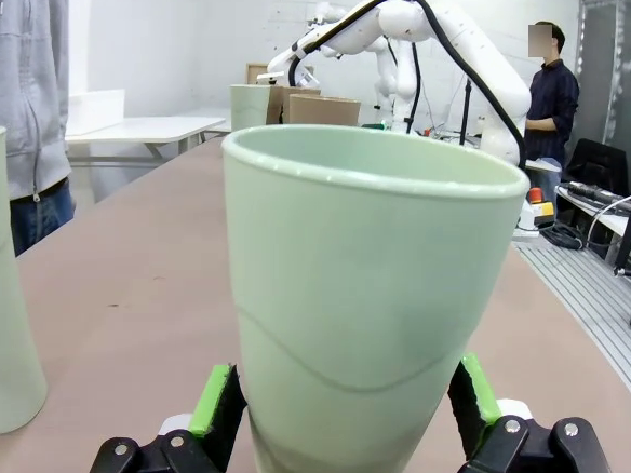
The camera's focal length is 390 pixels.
Prompt: Which is farther from the spot the photo was taken from, the spot at pixel (49, 322) or the spot at pixel (590, 82)? Use a full sentence.
Response: Out of the spot at pixel (49, 322) and the spot at pixel (590, 82), the one further from the camera is the spot at pixel (590, 82).

Prompt: What's the distance to the spot at pixel (522, 267) from the camera position (centimetres)? Use a full sentence.
Response: The photo places the spot at pixel (522, 267) at a depth of 43.3 centimeters.

Prompt: Of the spot at pixel (184, 79) and the spot at pixel (357, 339), which lies nearer to the camera? Use a full sentence.
Response: Between the spot at pixel (184, 79) and the spot at pixel (357, 339), the one that comes first in depth is the spot at pixel (357, 339).

Prompt: Give me the depth of the spot at pixel (173, 186). Report lengths in centimetres. Use a full sentence.
Response: From the lens, the spot at pixel (173, 186) is about 62.2 centimeters away.

Prompt: Say how far the spot at pixel (357, 339) is from the spot at pixel (173, 186). Report lengths in centimetres. Use a full sentence.
Response: The estimated distance from the spot at pixel (173, 186) to the spot at pixel (357, 339) is 60.8 centimeters.

Prompt: What's the spatial distance between the spot at pixel (228, 438) and the spot at pixel (590, 82) (centimetres)? Use a full sentence.
Response: The Euclidean distance from the spot at pixel (228, 438) to the spot at pixel (590, 82) measures 424.7 centimeters.

